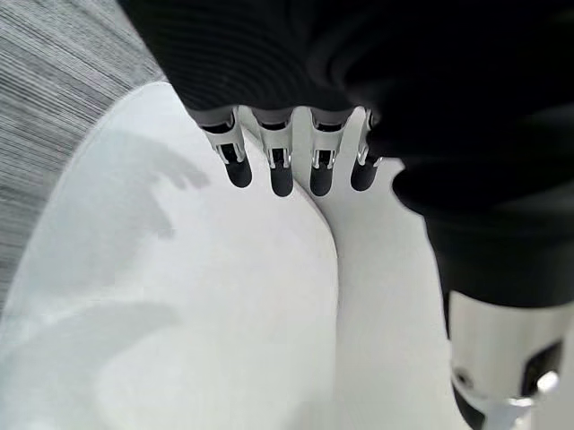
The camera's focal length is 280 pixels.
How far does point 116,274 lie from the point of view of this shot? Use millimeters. Its depth is about 274 millimeters.
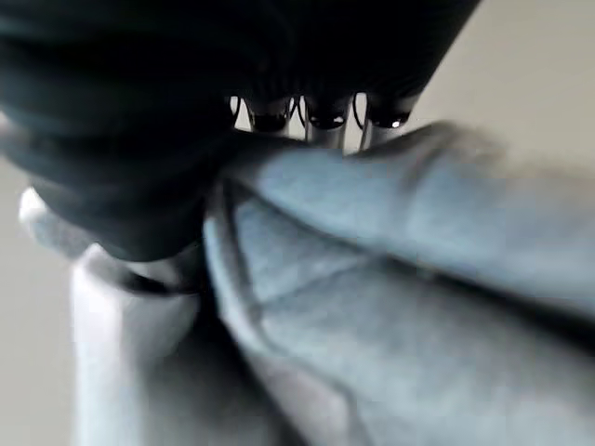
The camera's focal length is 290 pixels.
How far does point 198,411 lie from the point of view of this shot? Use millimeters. Its depth is about 79 millimeters.
